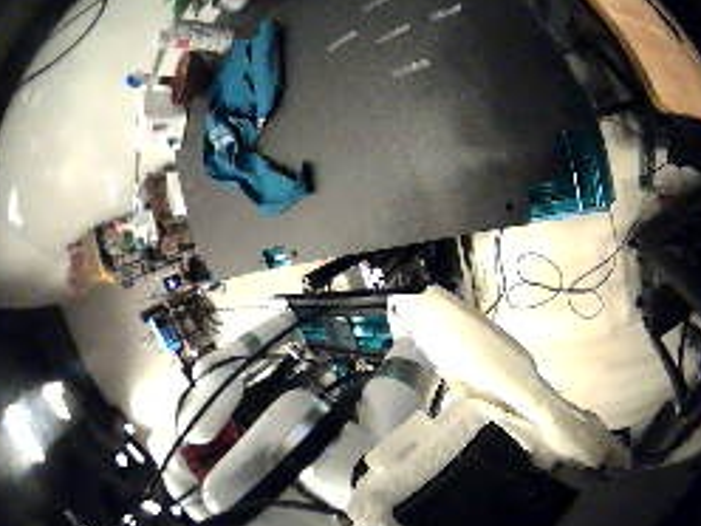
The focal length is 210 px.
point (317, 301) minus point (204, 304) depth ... -323.6 cm
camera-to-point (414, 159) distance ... 23.5 cm
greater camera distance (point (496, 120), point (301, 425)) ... point (301, 425)
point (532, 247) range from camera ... 76.7 cm
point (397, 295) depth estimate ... 40.7 cm
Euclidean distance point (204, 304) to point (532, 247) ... 489.4 cm
